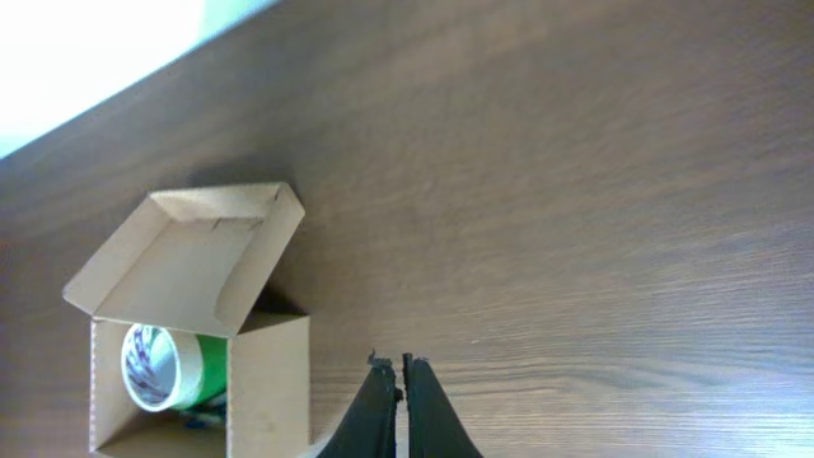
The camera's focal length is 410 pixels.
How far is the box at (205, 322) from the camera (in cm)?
42.1
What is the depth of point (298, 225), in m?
0.42
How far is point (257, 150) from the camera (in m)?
0.45
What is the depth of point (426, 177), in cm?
36.5
